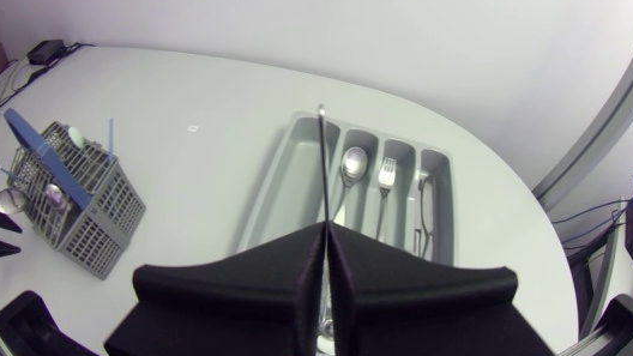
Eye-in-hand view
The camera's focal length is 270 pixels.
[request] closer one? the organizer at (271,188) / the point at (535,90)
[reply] organizer at (271,188)
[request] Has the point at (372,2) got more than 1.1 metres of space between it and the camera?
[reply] no
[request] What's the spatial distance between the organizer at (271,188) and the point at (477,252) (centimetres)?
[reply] 35.1
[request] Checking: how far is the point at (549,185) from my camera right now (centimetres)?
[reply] 45.5
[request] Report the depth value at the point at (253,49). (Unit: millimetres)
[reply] 627
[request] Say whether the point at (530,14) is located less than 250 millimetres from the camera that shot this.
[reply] no
